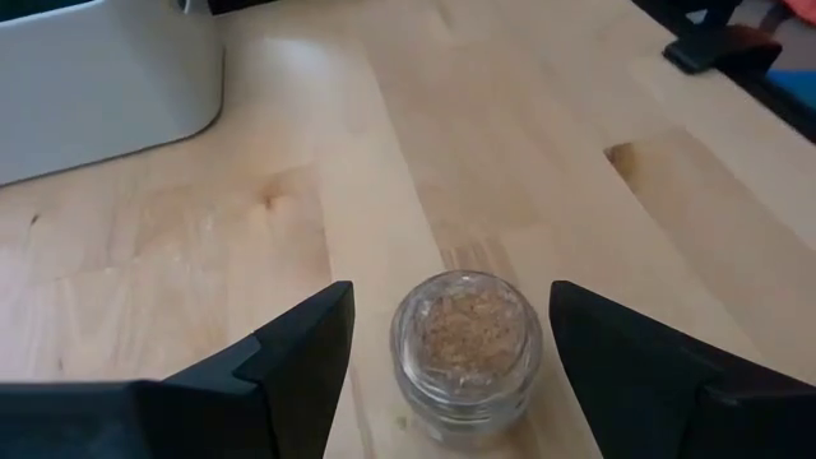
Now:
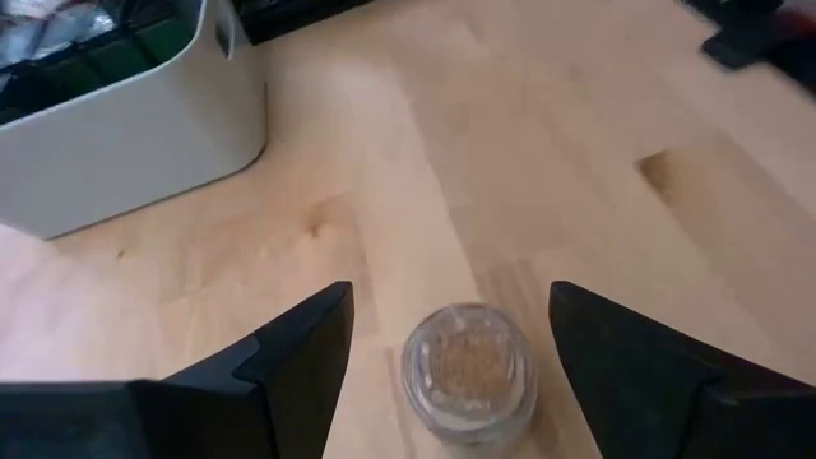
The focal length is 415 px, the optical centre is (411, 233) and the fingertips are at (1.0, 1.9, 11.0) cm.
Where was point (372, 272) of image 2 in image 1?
[331, 245]
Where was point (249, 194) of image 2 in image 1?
[198, 162]
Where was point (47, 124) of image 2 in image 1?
out of view
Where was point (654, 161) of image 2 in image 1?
[622, 150]
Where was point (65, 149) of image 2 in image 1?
out of view
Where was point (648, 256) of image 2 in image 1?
[616, 240]
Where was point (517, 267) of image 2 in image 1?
[484, 244]
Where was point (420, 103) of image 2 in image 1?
[389, 81]
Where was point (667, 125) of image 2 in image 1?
[633, 118]
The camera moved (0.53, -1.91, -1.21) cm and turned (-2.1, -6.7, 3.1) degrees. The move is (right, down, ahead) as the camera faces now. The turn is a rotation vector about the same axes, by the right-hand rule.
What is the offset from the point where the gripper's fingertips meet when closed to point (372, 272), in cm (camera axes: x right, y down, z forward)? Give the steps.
In image 1: (331, 245)
Lens distortion: small
With the camera's turn undone = (331, 245) rotated by (2.1, 6.7, -3.1) degrees = (381, 233)
Disparity in y = 233 − 272 = -39 px
Pixels from centre = 233 − 233 = 0 px
Depth = (focal length × move down − pixels from centre × move ahead) / disparity = (415 × (-1.91) − 0 × (-1.21)) / (-39) = (-792.65 − 0) / (-39) = -792.65 / (-39) = 20.3 cm
Right of the camera = (x − centre x) × depth / focal length = (372 − 411) × 20.3 / 415 = -1.9 cm
Down from the camera = (y − centre y) × depth / focal length = (272 − 233) × 20.3 / 415 = 1.9 cm
Offset = (right, down, depth) − fingertips = (-1.9, 1.9, 20.3) − (1.0, 1.9, 11.0) = (-2.9, 0.0, 9.3) cm
Is that point where the fingertips would close? no
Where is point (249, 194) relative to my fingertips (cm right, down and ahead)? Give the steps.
In image 1: (198, 162)
Lens distortion: small
With the camera's turn undone = (198, 162) rotated by (2.1, 6.7, -3.1) degrees = (251, 160)
Disparity in y = 160 − 194 = -34 px
Pixels from centre = 160 − 233 = -73 px
Depth = (focal length × move down − pixels from centre × move ahead) / disparity = (415 × (-1.91) − (-73) × (-1.21)) / (-34) = (-792.65 − 88.33) / (-34) = -880.98 / (-34) = 25.9 cm
Right of the camera = (x − centre x) × depth / focal length = (249 − 411) × 25.9 / 415 = -10.1 cm
Down from the camera = (y − centre y) × depth / focal length = (194 − 233) × 25.9 / 415 = -2.4 cm
Offset = (right, down, depth) − fingertips = (-10.1, -2.4, 25.9) − (1.0, 1.9, 11.0) = (-11.1, -4.3, 14.9) cm
Is that point where the fingertips would close? no
